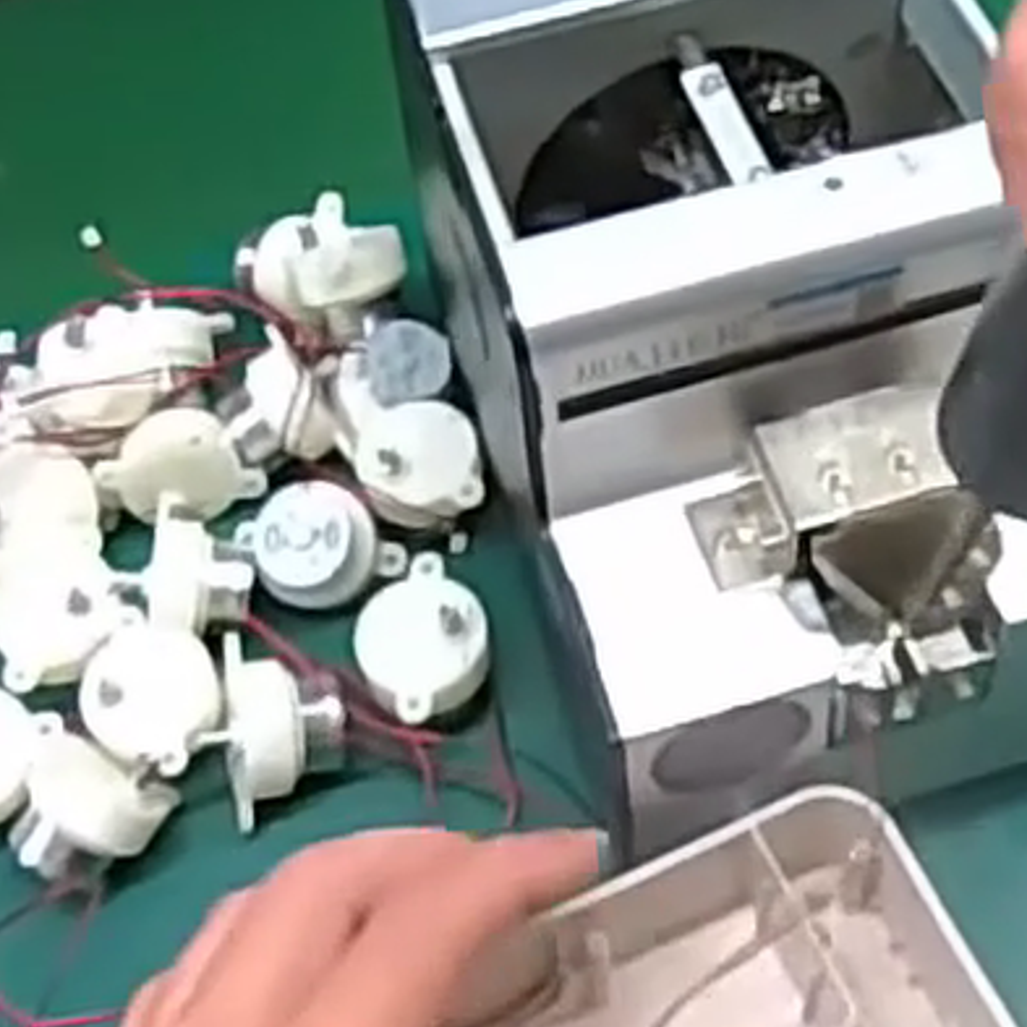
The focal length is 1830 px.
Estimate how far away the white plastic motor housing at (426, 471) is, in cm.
48.4
